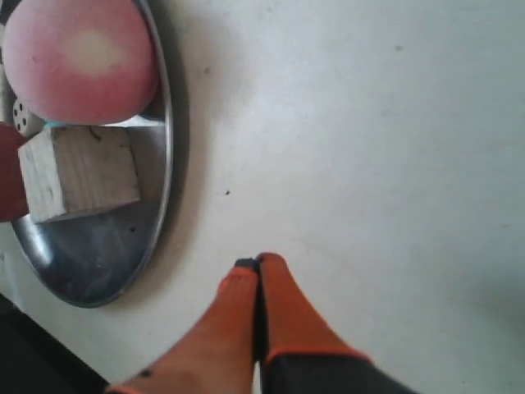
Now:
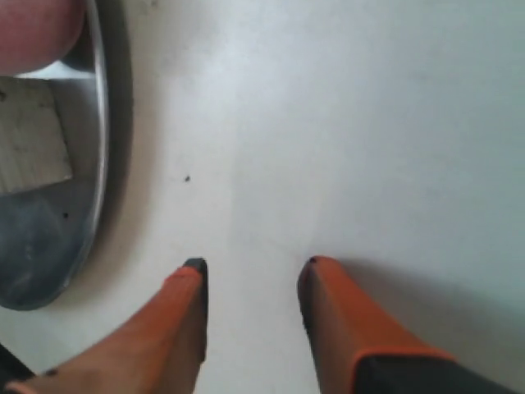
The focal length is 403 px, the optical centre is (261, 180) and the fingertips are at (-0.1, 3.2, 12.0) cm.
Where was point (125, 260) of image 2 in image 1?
[179, 261]
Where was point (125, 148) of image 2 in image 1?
[182, 174]
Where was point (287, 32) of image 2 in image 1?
[299, 86]
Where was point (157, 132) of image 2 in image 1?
[207, 160]
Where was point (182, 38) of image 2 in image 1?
[226, 93]
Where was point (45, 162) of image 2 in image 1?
[121, 188]
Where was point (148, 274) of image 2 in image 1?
[197, 272]
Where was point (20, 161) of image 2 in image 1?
[104, 186]
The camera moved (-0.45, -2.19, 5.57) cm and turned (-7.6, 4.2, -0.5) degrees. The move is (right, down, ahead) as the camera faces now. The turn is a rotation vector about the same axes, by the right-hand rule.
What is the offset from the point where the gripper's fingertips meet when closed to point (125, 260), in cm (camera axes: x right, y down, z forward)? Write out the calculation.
Match in image 1: (179, 261)
Lens distortion: small
With the camera's turn undone = (179, 261) rotated by (7.6, -4.2, 0.5) degrees = (149, 207)
Parallax in y = 207 - 260 = -53 px
Pixels from centre = 207 - 180 = 27 px
Depth = (focal length × move down - pixels from centre × move ahead) / parallax = (403 × (-2.19) - 27 × 5.57) / (-53) = (-882.57 - 150.39) / (-53) = -1032.96 / (-53) = 19.5 cm
Right of the camera = (x - centre x) × depth / focal length = (125 - 261) × 19.5 / 403 = -6.6 cm
Down from the camera = (y - centre y) × depth / focal length = (260 - 180) × 19.5 / 403 = 3.9 cm
Offset = (right, down, depth) - fingertips = (-6.6, 3.9, 19.5) - (-0.1, 3.2, 12.0) = (-6.5, 0.7, 7.5) cm
If I closed now, would that point be between the fingertips? no
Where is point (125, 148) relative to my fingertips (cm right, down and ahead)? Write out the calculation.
Match in image 1: (182, 174)
Lens distortion: small
With the camera's turn undone = (182, 174) rotated by (7.6, -4.2, 0.5) degrees = (150, 119)
Parallax in y = 119 - 148 = -29 px
Pixels from centre = 119 - 180 = -61 px
Depth = (focal length × move down - pixels from centre × move ahead) / parallax = (403 × (-2.19) - (-61) × 5.57) / (-29) = (-882.57 - (-339.77)) / (-29) = -542.8 / (-29) = 18.7 cm
Right of the camera = (x - centre x) × depth / focal length = (125 - 261) × 18.7 / 403 = -6.3 cm
Down from the camera = (y - centre y) × depth / focal length = (148 - 180) × 18.7 / 403 = -1.5 cm
Offset = (right, down, depth) - fingertips = (-6.3, -1.5, 18.7) - (-0.1, 3.2, 12.0) = (-6.2, -4.7, 6.7) cm
If I closed now, would that point be between the fingertips? no
